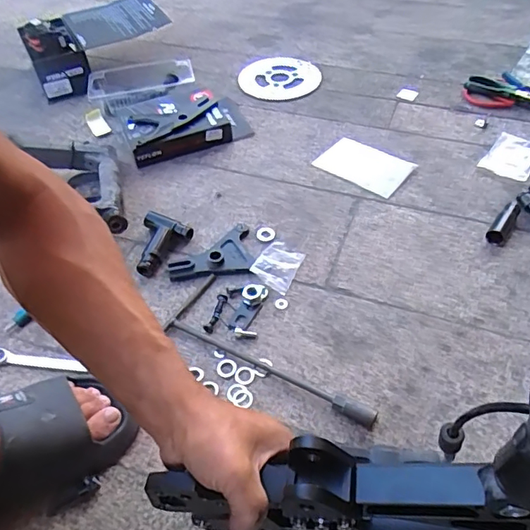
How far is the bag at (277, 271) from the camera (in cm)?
70.5
